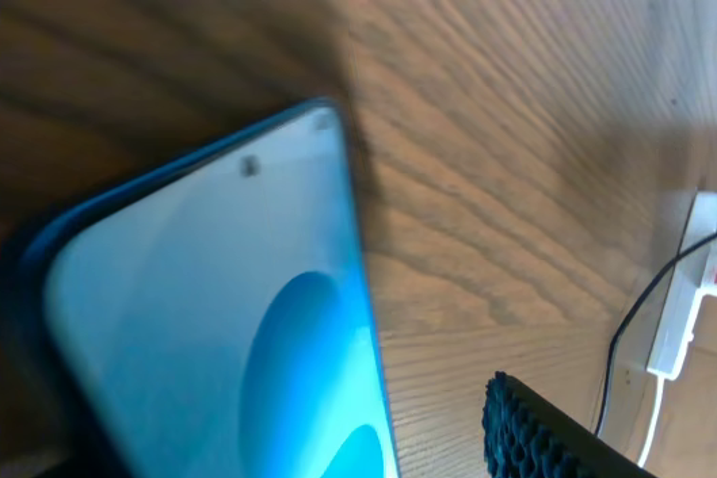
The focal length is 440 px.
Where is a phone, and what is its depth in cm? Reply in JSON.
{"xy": [187, 310], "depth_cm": 7.3}
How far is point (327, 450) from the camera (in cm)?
10.7
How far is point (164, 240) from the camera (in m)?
0.069
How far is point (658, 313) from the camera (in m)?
0.457
